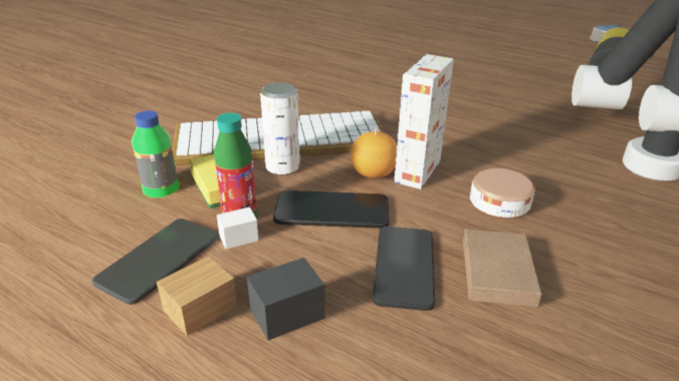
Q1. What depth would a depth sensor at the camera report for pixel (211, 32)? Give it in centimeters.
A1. The camera is 145.1 cm from pixel (211, 32).

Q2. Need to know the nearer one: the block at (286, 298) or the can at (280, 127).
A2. The block.

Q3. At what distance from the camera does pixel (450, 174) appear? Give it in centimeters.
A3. The depth is 84.6 cm.

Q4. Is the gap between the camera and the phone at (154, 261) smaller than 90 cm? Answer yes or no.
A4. Yes

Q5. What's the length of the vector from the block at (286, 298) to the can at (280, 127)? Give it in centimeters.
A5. That's roughly 32.0 cm.

